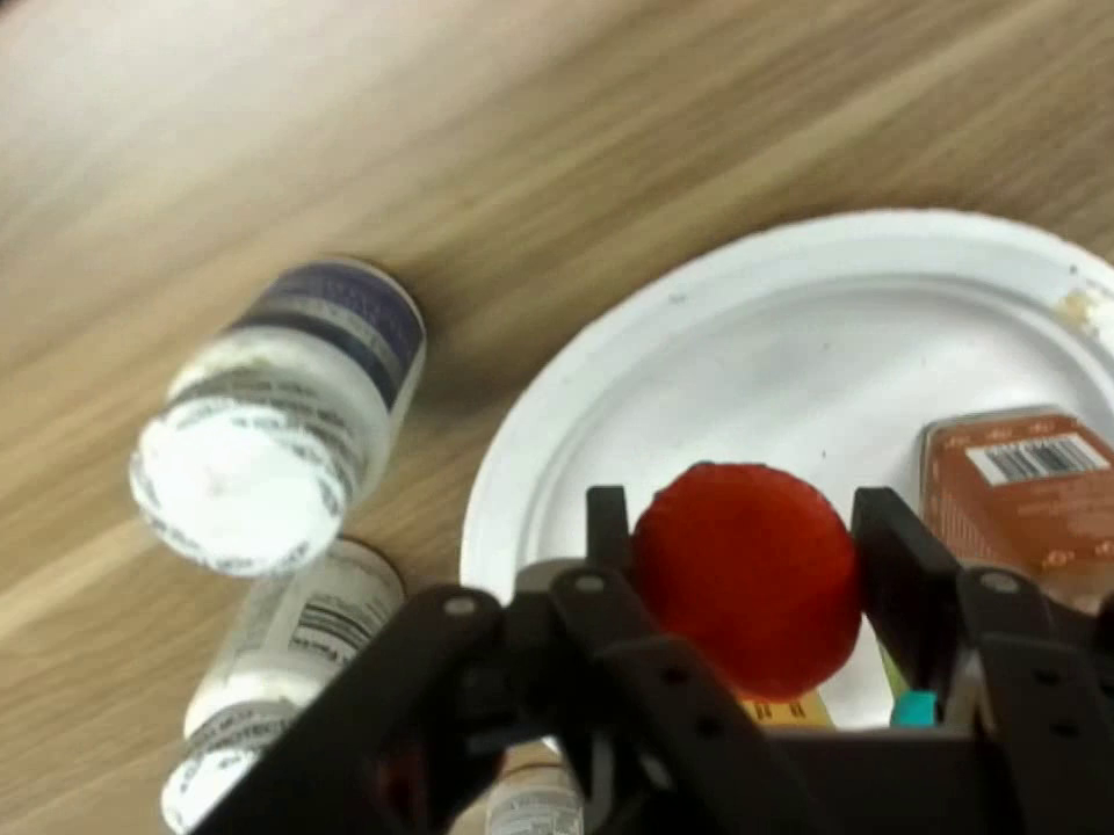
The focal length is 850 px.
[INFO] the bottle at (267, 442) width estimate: 44 mm
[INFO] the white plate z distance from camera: 231 mm
